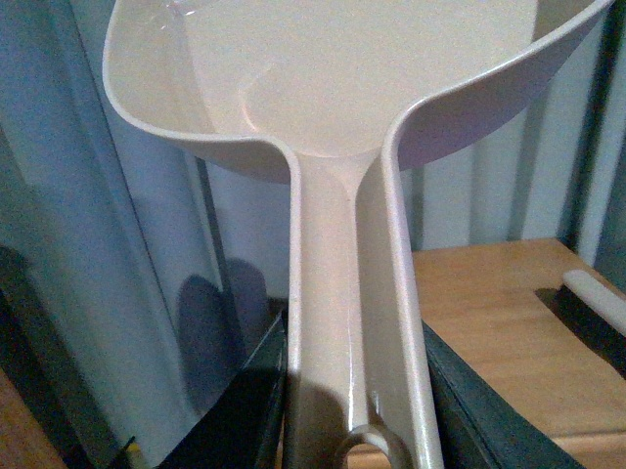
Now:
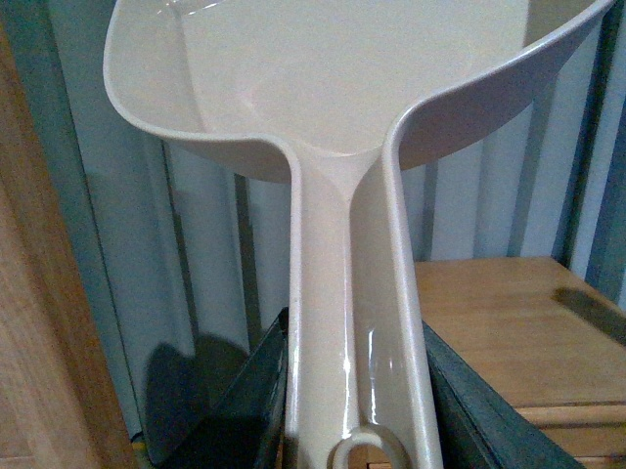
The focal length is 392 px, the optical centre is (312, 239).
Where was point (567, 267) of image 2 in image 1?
[574, 250]
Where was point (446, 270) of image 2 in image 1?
[440, 260]
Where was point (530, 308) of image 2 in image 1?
[531, 307]
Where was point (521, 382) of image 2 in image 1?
[518, 405]
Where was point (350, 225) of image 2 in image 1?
moved
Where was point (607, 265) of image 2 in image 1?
[618, 247]
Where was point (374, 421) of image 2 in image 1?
moved
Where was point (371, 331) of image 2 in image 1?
moved
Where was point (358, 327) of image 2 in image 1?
moved
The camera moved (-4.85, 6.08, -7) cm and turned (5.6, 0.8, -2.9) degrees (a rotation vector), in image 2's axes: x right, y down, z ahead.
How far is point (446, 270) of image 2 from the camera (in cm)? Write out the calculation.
Same point in image 1: (440, 260)
Lens distortion: small
Without the rotation = (440, 260) rotated by (-5.6, -0.8, 2.9) degrees = (433, 305)
Shift in y = 305 - 270 = 35 px
Pixels from centre = 305 - 239 = 66 px
Depth = (focal length * move down - pixels from centre * move ahead) / shift = (392 * 6.08 - 66 * (-7)) / 35 = (2383.36 - (-462)) / 35 = 2845.36 / 35 = 81.3 cm
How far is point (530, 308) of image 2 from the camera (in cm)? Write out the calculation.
Same point in image 1: (531, 307)
Lens distortion: small
Without the rotation = (531, 307) rotated by (-5.6, -0.8, 2.9) degrees = (524, 358)
Shift in y = 358 - 308 = 50 px
Pixels from centre = 358 - 239 = 119 px
Depth = (focal length * move down - pixels from centre * move ahead) / shift = (392 * 6.08 - 119 * (-7)) / 50 = (2383.36 - (-833)) / 50 = 3216.36 / 50 = 64.3 cm
